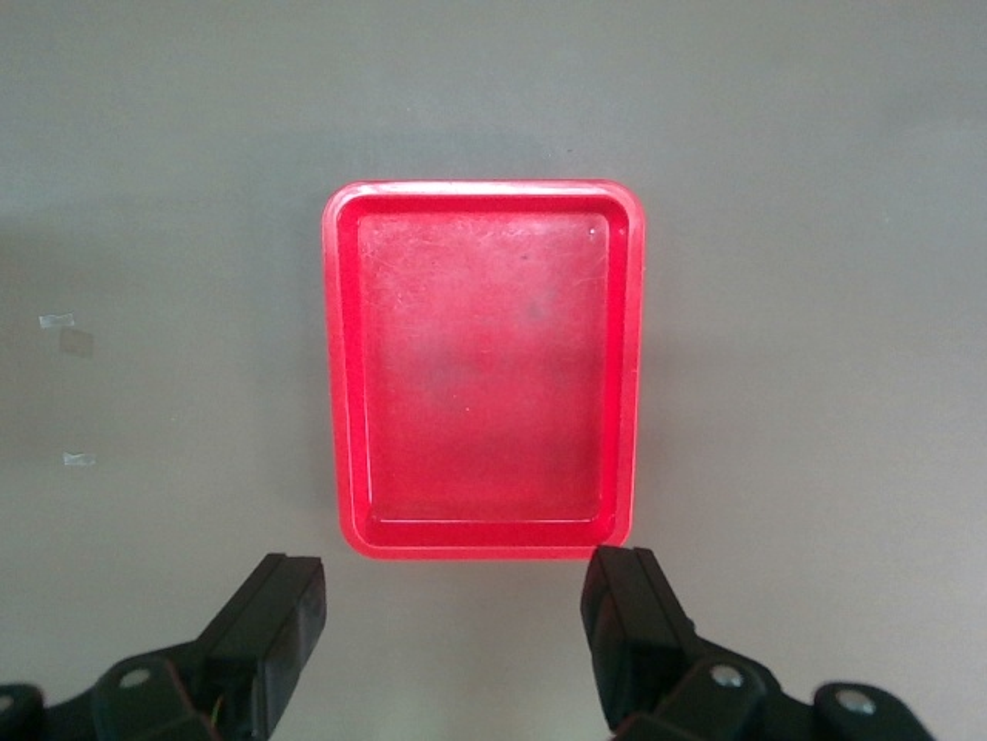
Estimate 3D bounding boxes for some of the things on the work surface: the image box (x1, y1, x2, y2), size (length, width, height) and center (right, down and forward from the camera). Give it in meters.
red plastic tray: [322, 181, 645, 559], [0.329, 0.264, 0.029], [-0.008, 0.006, 0.529] m

